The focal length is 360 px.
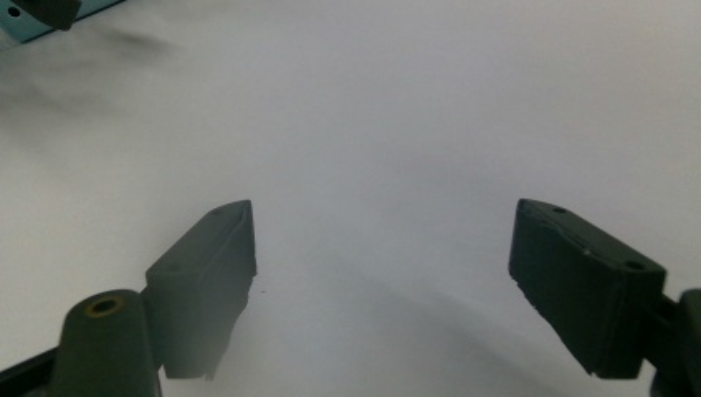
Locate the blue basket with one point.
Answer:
[30, 27]

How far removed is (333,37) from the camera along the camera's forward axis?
0.260m

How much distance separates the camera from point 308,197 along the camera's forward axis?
6.76 inches

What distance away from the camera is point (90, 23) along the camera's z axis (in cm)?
32.3

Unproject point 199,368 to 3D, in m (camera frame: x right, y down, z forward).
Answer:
(-0.029, 0.033, 0.069)

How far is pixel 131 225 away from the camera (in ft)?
0.568

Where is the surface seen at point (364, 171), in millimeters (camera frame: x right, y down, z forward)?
(8, -14, 178)

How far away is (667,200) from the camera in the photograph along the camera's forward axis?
0.150m

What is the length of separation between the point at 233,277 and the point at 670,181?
184 millimetres

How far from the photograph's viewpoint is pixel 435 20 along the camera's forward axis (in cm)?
25.8

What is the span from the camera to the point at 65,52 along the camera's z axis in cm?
29.4

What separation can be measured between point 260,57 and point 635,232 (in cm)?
24.0

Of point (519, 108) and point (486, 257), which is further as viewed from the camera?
point (519, 108)

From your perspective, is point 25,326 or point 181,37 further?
point 181,37

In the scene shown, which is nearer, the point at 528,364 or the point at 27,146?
the point at 528,364

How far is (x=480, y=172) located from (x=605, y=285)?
108mm

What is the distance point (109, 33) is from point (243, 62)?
5.86 inches

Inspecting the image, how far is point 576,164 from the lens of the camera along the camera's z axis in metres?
0.166
